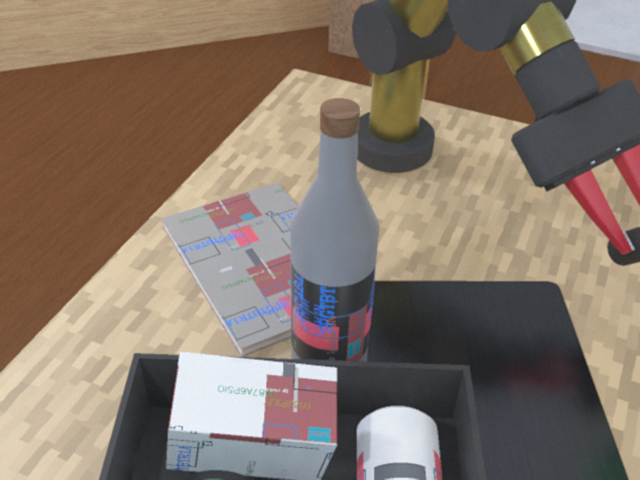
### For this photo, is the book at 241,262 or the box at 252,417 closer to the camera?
The box

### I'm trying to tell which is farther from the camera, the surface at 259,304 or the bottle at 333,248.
The surface at 259,304

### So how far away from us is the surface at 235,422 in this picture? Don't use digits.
Fifty-six centimetres

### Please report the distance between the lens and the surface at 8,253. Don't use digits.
Two hundred seventeen centimetres

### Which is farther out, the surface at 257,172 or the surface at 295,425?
The surface at 257,172

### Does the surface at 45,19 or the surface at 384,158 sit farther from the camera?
The surface at 45,19

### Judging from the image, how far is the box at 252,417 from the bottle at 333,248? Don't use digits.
Fifteen centimetres

